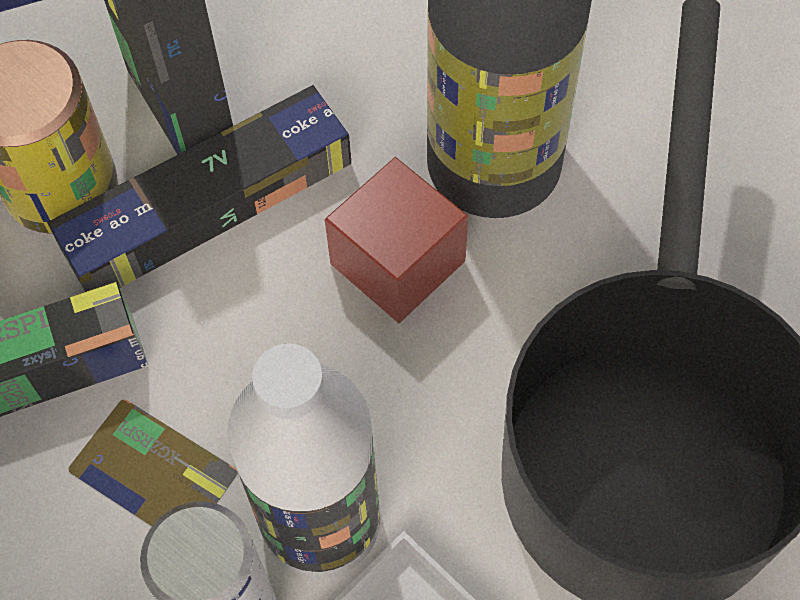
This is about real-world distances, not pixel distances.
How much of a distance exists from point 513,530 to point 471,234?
19.3 cm

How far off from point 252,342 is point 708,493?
11.18 inches

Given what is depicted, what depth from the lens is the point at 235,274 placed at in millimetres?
840

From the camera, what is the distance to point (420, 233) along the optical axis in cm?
78.2

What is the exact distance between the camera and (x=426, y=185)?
0.797 metres

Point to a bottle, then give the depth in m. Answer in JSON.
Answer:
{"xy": [307, 462], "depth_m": 0.608}

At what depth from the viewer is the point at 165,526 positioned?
63.1 centimetres

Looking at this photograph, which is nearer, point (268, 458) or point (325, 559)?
point (268, 458)

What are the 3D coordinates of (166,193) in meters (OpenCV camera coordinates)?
(-0.143, -0.065, 0.824)

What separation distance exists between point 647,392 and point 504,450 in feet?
0.384

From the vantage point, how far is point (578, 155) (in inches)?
34.42

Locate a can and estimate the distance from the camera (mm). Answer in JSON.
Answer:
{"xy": [47, 136], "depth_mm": 761}

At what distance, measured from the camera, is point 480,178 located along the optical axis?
32.06 inches

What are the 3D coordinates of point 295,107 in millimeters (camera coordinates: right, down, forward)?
(-66, -122, 850)

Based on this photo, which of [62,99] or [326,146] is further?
[326,146]

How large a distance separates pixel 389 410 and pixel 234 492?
0.103 metres

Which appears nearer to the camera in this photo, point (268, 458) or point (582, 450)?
point (268, 458)

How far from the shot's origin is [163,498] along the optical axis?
776mm

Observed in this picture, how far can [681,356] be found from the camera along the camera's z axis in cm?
80.7
